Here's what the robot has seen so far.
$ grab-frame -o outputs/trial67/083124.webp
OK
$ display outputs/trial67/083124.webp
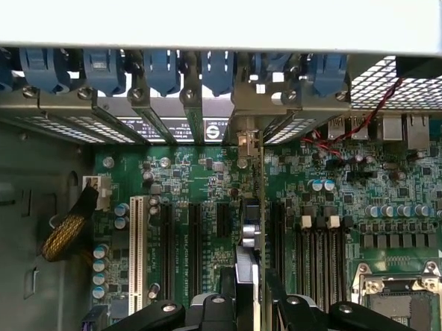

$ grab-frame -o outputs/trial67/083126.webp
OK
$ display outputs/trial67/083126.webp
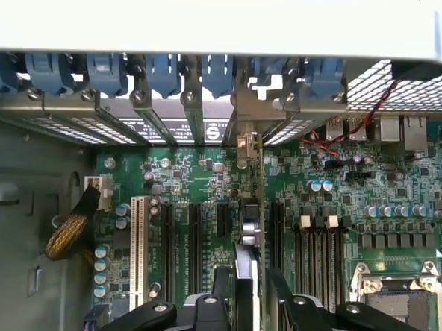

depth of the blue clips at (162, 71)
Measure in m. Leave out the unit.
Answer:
0.103
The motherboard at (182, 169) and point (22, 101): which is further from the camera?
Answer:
motherboard at (182, 169)
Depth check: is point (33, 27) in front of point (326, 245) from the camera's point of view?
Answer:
Yes
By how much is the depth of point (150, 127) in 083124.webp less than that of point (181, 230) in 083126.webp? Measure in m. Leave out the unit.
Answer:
0.060
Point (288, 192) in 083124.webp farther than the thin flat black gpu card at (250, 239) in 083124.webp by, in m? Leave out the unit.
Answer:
0.087
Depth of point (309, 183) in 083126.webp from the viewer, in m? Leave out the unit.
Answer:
0.227
